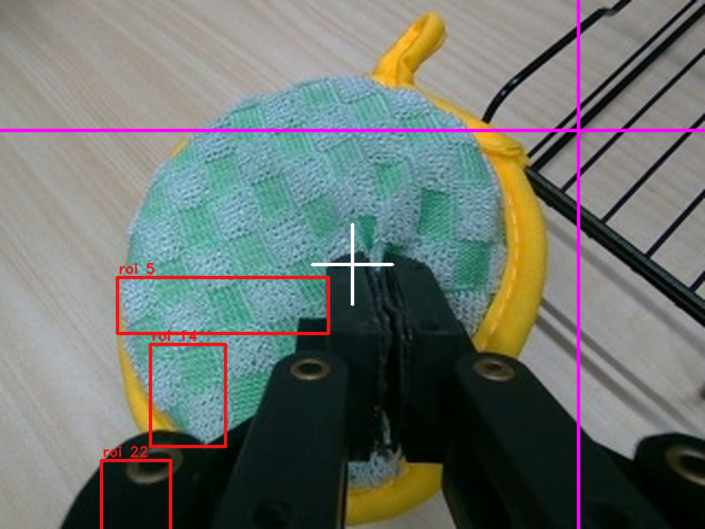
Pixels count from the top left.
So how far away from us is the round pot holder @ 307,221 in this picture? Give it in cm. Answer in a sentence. Its depth is about 9.8 cm.
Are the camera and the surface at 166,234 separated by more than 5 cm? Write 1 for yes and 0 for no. 1
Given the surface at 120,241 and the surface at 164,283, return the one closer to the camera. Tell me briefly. The surface at 164,283, it seems.
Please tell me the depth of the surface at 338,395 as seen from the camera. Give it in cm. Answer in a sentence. Its depth is about 6.2 cm.
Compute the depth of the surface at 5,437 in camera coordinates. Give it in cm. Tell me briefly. Close to 18.3 cm.
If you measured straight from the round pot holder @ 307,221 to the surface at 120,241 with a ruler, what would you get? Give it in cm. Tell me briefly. Straight line: 14.8 cm.
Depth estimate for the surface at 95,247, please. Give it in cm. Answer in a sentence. The camera is 21.0 cm from the surface at 95,247.
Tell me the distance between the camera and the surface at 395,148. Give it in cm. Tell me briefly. Around 9.9 cm.
